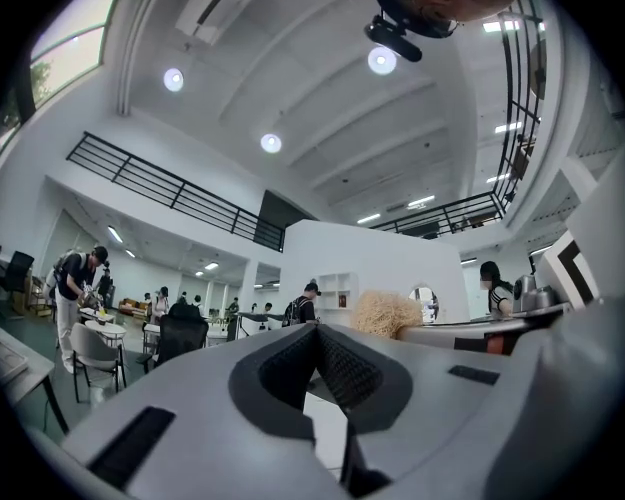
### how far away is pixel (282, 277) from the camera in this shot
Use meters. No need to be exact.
roughly 4.0m

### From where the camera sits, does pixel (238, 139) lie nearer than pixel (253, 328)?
no

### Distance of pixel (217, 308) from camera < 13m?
yes

